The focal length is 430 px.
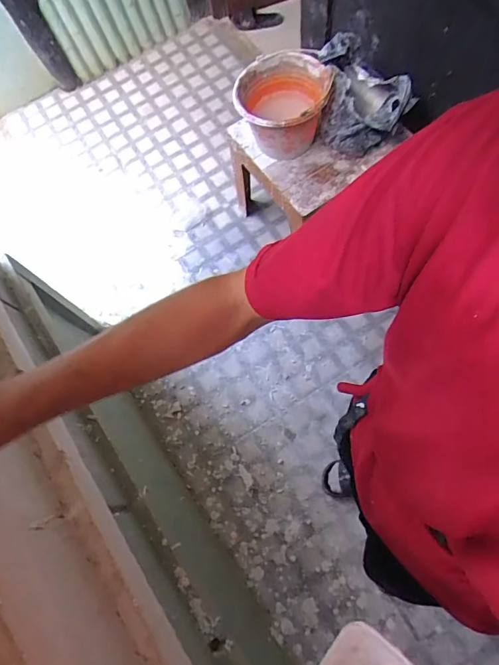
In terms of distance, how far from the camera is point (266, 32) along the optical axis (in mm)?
2133

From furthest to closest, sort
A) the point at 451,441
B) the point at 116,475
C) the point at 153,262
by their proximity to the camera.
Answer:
the point at 153,262 → the point at 116,475 → the point at 451,441

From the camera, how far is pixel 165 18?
78.05 inches

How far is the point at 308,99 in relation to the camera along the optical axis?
4.647 feet

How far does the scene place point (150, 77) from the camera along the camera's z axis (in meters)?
2.087

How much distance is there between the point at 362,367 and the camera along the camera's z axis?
1565 millimetres

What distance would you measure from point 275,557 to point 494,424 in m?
1.337

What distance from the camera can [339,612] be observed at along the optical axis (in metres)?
1.314

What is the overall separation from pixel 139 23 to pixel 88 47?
0.841ft

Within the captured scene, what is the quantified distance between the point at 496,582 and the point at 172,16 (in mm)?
2400

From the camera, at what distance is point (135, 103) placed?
2.055m

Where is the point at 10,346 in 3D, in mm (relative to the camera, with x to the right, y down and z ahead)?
(-475, 28, 854)

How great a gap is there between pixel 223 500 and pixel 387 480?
3.807 ft

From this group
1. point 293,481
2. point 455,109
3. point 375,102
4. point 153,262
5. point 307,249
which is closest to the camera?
point 455,109

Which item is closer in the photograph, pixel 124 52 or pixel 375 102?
pixel 375 102

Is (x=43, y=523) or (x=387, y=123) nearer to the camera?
(x=43, y=523)

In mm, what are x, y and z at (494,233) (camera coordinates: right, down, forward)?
(123, -50, 217)

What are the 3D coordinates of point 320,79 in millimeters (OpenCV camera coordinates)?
(196, -703, 1196)

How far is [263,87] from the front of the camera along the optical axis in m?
1.303

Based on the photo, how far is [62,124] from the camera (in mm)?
2075

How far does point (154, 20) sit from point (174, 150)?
0.586 metres

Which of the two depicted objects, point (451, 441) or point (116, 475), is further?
point (116, 475)

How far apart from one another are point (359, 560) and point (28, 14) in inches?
93.23
